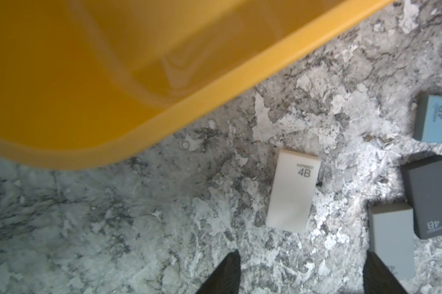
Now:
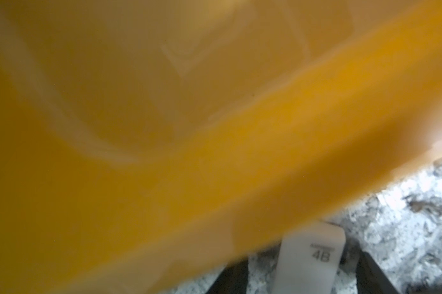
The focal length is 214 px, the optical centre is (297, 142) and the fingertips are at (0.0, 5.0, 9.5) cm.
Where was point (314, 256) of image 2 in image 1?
[299, 173]
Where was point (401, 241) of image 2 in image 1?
[360, 167]
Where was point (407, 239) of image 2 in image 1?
[365, 165]
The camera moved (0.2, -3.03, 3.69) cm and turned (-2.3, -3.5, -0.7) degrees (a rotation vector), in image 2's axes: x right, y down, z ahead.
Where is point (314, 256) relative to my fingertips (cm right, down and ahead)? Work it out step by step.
In image 1: (299, 173)
Lens distortion: small
With the camera's turn undone = (299, 173) rotated by (2.3, 3.5, 0.7) degrees = (312, 164)
Parallax in y = 164 - 256 = -92 px
Pixels from centre = 164 - 142 = 22 px
Depth = (focal length * move down - pixels from centre * move ahead) / parallax = (214 * (-3.03) - 22 * 3.69) / (-92) = (-648.42 - 81.18) / (-92) = -729.6 / (-92) = 7.9 cm
Right of the camera: about 0.6 cm
Down from the camera: about 4.0 cm
From the fingertips = (right, down, depth) - fingertips = (0.6, 4.0, 7.9) - (0.0, 5.0, 9.5) = (0.6, -1.0, -1.6) cm
Between the fingers? maybe
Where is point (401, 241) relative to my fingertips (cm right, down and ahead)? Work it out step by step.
In image 1: (360, 167)
Lens distortion: small
With the camera's turn undone = (360, 167) rotated by (2.3, 3.5, 0.7) degrees = (374, 160)
Parallax in y = 160 - 241 = -81 px
Pixels from centre = 160 - 142 = 18 px
Depth = (focal length * move down - pixels from centre * move ahead) / parallax = (214 * (-3.03) - 18 * 3.69) / (-81) = (-648.42 - 66.42) / (-81) = -714.84 / (-81) = 8.8 cm
Right of the camera: about 4.3 cm
Down from the camera: about 3.8 cm
From the fingertips = (right, down, depth) - fingertips = (4.3, 3.8, 8.8) - (0.0, 5.0, 9.5) = (4.3, -1.2, -0.7) cm
Between the fingers? maybe
